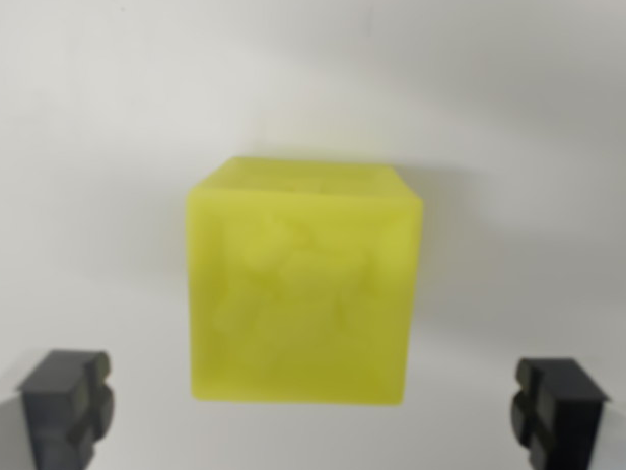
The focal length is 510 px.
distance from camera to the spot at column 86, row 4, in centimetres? 15.4 centimetres or so.
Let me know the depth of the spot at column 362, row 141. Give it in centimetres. Close to 16.5 centimetres.
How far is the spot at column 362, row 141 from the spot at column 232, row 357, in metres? 0.079 metres or so.
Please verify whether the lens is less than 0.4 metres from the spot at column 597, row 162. Yes.
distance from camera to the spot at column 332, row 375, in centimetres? About 13.0 centimetres from the camera.
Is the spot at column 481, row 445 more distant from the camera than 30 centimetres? No.
